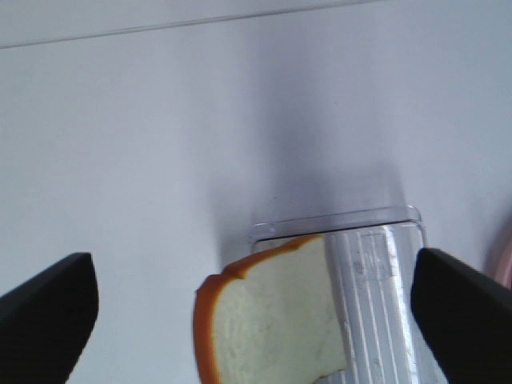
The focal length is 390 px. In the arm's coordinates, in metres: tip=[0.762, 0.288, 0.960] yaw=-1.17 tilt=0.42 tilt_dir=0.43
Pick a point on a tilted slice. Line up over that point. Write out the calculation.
Tilted slice: pixel (277, 320)
Going straight down, the gripper lands at: (251, 223)
Error right in the picture ≈ 0.019 m
Error up in the picture ≈ -0.061 m
Picture right, in the arm's axes = (cos(yaw), sin(yaw)) = (cos(-1.17), sin(-1.17)) = (0.390, -0.921)
Picture up, in the arm's axes = (-sin(yaw), cos(yaw)) = (0.921, 0.390)
Move = error right * picture right + error up * picture up = 0.019 * (0.390, -0.921) + (-0.061) * (0.921, 0.390) = (-0.049, -0.041) m
Goal = tip + move = (0.762, 0.288) + (-0.049, -0.041) = (0.713, 0.247) m
Distance to move = sqrt((-0.049)^2 + (-0.041)^2) = 0.064 m
Lined up before moving (within 0.02 m)? 0.064 >= 0.02, so no
